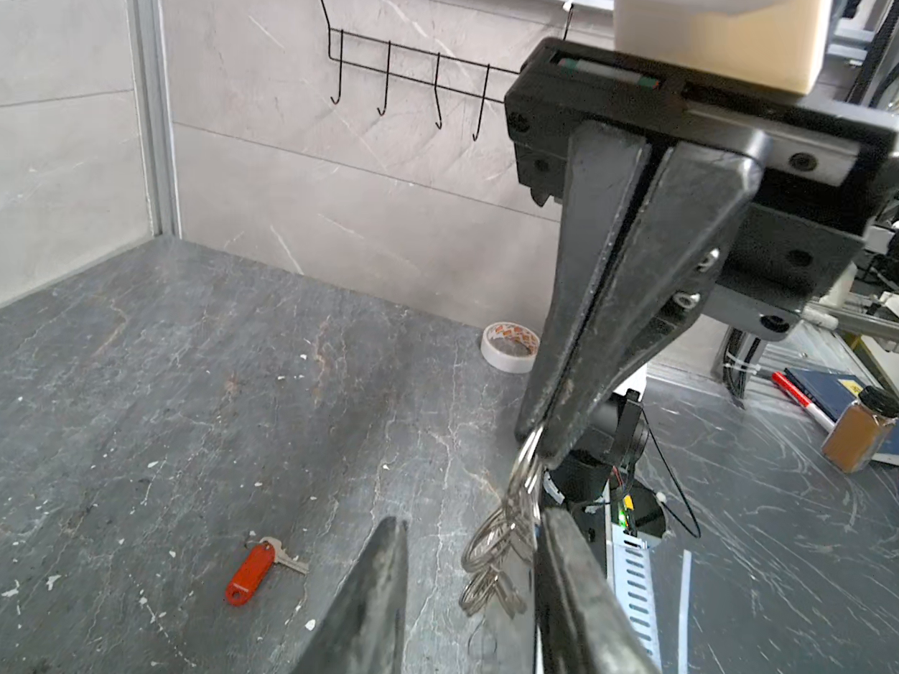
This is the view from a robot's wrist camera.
Horizontally speaking, is the red-tagged key @ (x=250, y=574) right of the tool tip? (Y/N) N.
Suppose you drive the end effector forward by 10 centimeters. Would you still come up short of the red-tagged key @ (x=250, y=574)? (Y/N) Y.
